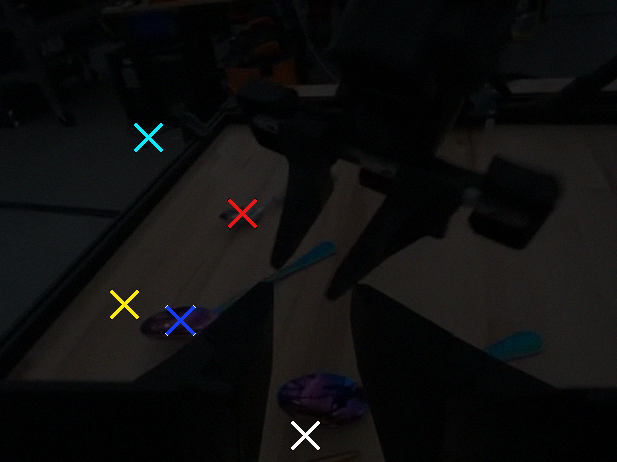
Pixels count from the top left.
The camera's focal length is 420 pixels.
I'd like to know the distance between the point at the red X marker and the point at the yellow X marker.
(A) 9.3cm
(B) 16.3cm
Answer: (B) 16.3cm
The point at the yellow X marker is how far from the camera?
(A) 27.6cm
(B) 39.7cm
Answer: (B) 39.7cm
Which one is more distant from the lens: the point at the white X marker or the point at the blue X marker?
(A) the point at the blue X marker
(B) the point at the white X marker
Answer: (A) the point at the blue X marker
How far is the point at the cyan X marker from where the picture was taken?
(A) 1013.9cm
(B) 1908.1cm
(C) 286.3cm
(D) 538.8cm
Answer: (C) 286.3cm
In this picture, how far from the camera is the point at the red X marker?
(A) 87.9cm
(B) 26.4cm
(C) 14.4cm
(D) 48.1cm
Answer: (D) 48.1cm
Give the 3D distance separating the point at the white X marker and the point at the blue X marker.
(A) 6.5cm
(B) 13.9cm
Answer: (B) 13.9cm
